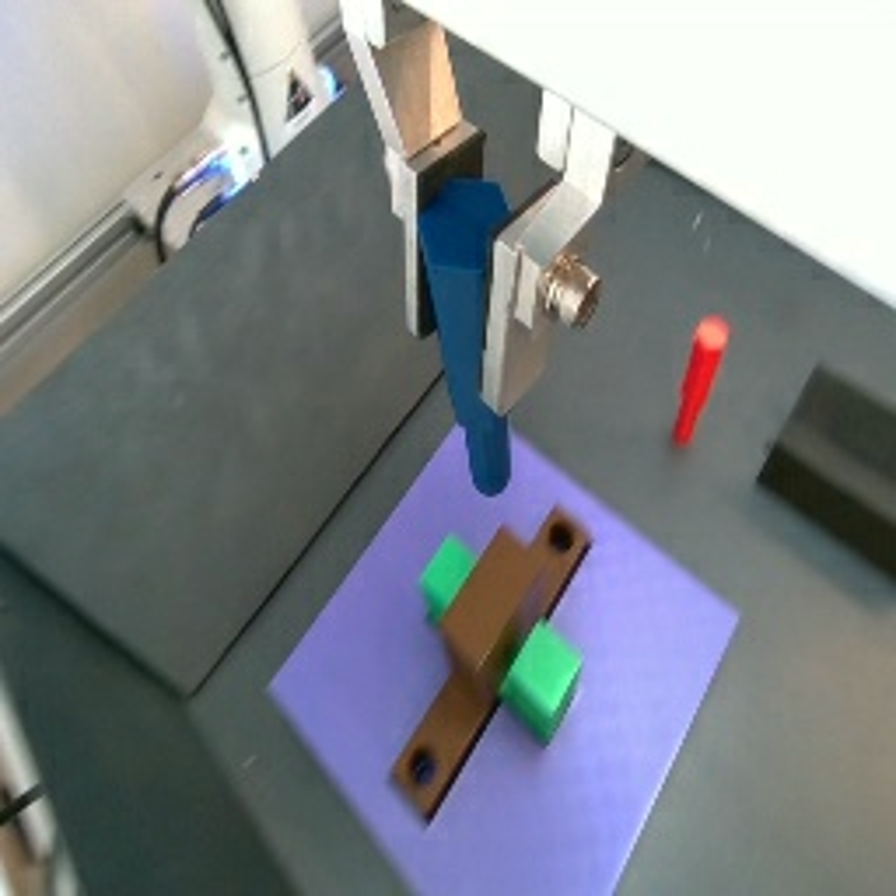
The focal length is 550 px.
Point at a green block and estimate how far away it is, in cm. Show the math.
Pixel: (540, 687)
Endpoints: (523, 719), (562, 641)
Size in the image = sqrt((562 - 523)**2 + (719 - 641)**2) = 87 px
Real size ~ 4.8 cm
Depth = focal length * real size / size in the image = 550 * 4.8 / 87 = 30.3 cm
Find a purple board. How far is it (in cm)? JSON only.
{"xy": [568, 817], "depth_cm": 32.7}
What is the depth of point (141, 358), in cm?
41.6
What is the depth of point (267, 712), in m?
0.432
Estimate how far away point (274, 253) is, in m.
0.462
